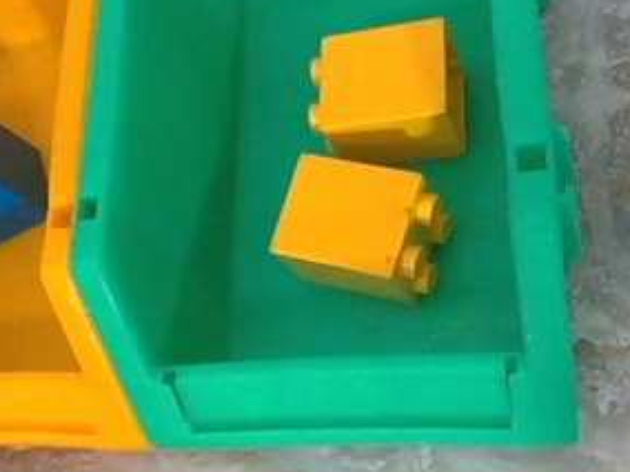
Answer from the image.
Input: Distance of the spot at pixel (615, 160) from camera < 120mm?
Output: no
Input: Depth difference? the spot at pixel (3, 114) vs. the spot at pixel (7, 426). Reply in plain English.
Output: The spot at pixel (3, 114) is farther by 85mm.
Input: Is the spot at pixel (249, 169) less than 690mm out from the lens?
Output: yes
Input: So which is further, the green bin seen at (347, 399) or the spot at pixel (469, 191)? Reply in plain English.
Output: The spot at pixel (469, 191) is the more distant one.
Input: Estimate depth: the spot at pixel (424, 136). Reply in plain English.
Output: About 264mm from the camera.
